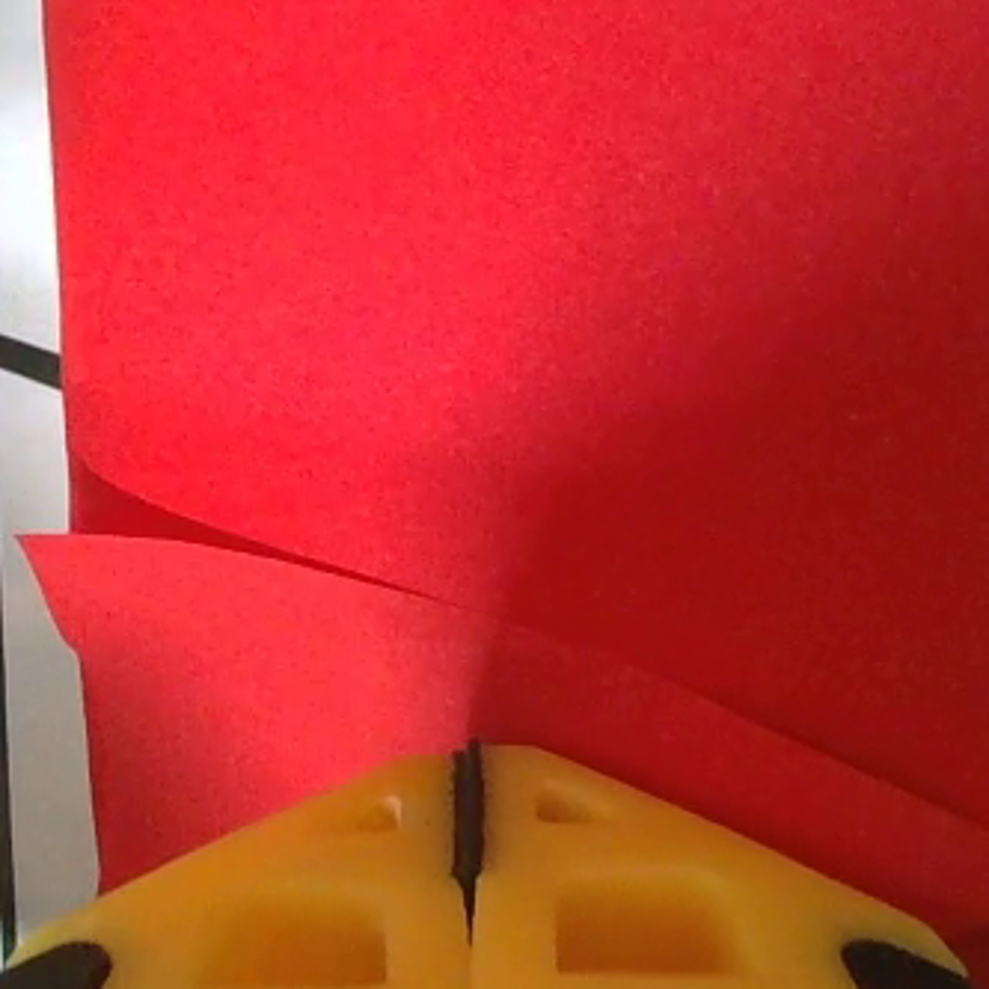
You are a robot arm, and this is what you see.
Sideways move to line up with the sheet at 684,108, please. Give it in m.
right by 0.013 m
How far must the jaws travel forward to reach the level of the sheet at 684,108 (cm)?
0.7 cm
